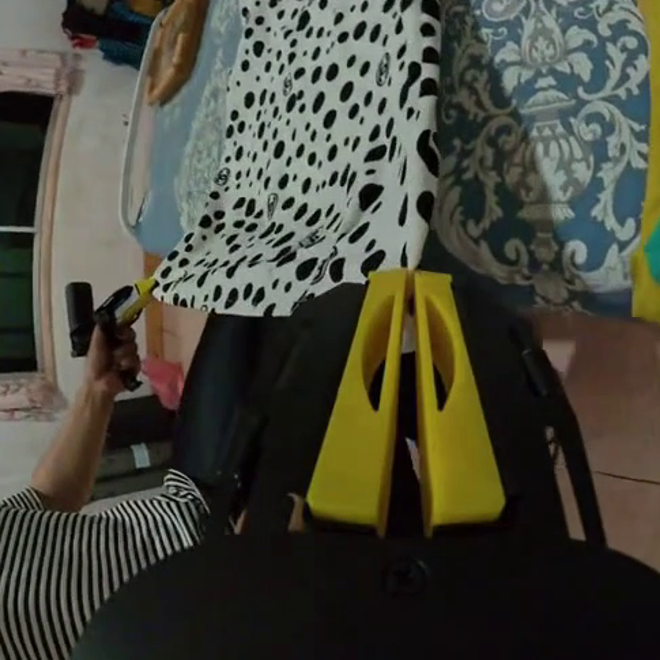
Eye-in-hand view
distance from camera to point (x=187, y=60) ... 92 cm
point (x=504, y=287) z distance from camera ... 30 cm
dist point (x=86, y=234) to point (x=187, y=60) ... 265 cm
depth at point (x=109, y=462) ... 282 cm
sensor-to-point (x=632, y=109) distance ... 18 cm
